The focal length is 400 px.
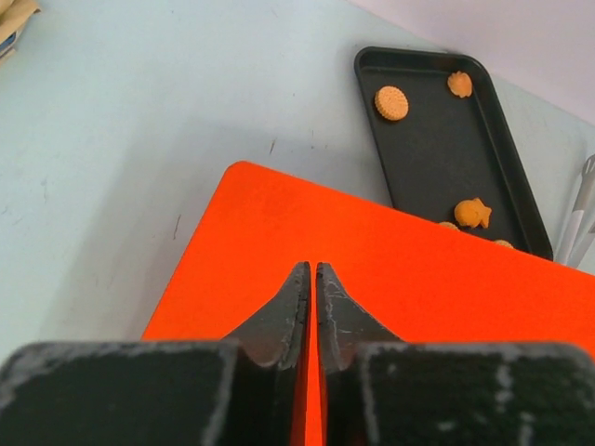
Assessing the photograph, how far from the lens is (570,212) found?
60.3 cm

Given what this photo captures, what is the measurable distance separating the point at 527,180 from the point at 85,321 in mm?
570

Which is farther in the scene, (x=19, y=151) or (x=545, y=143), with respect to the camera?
(x=545, y=143)

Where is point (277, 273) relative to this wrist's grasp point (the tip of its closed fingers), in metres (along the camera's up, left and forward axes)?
(-0.016, 0.019, 0.126)

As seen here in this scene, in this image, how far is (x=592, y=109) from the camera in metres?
0.657

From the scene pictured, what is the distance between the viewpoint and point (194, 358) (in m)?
0.034

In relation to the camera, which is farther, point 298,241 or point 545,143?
point 545,143

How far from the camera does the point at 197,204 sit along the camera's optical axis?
0.406m

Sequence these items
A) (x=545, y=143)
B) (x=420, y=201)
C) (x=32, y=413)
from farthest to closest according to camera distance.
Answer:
(x=545, y=143)
(x=420, y=201)
(x=32, y=413)

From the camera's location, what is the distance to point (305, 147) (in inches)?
18.52

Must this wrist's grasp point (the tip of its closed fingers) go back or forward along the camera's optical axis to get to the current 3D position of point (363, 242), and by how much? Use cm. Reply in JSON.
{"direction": "forward", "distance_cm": 13.2}

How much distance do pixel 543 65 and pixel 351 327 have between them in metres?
0.680

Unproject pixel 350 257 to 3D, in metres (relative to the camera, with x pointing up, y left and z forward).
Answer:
(-0.024, -0.037, 0.278)

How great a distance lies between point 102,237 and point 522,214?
0.535m

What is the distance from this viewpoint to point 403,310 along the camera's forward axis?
0.266 meters

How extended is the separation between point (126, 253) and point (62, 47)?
21.9cm

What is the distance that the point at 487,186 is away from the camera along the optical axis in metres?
0.555

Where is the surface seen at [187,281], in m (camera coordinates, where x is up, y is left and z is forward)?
(-0.039, 0.074, 0.274)

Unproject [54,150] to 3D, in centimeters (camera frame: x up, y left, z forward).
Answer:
(6.7, 22.2, 37.5)

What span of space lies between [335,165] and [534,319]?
0.277m

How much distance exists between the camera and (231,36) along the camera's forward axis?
479 millimetres

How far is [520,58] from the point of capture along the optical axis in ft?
1.934

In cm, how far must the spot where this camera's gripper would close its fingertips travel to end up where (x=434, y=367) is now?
11.8

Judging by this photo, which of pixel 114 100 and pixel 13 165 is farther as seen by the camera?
pixel 114 100

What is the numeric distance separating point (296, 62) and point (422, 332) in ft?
1.228

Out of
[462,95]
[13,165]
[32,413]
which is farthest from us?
[462,95]

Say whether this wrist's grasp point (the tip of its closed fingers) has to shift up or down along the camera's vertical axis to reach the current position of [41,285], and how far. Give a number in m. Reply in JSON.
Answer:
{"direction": "down", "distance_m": 0.034}
